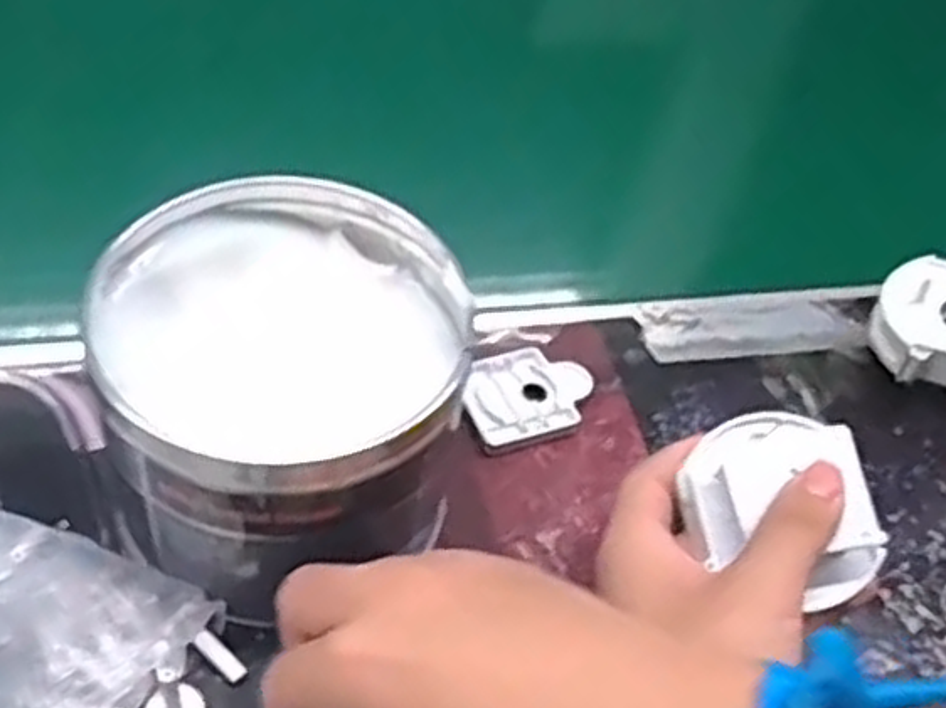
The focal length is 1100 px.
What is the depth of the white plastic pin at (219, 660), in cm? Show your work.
Opposite edges: (197, 634), (242, 681)
Physical size ≈ 2.3 cm
Size in pixels = √((242 - 197)² + (681 - 634)²) = 65 px
Distance from the camera = focal length × physical size / size in pixels = 1100 × 2.3 / 65 = 38.9 cm
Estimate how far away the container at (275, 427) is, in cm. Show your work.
Opposite edges: (273, 174), (270, 622)
Physical size ≈ 16.4 cm
Size in pixels = √((273 - 270)² + (622 - 174)²) = 448 px
Distance from the camera = focal length × physical size / size in pixels = 1100 × 16.4 / 448 = 40.3 cm
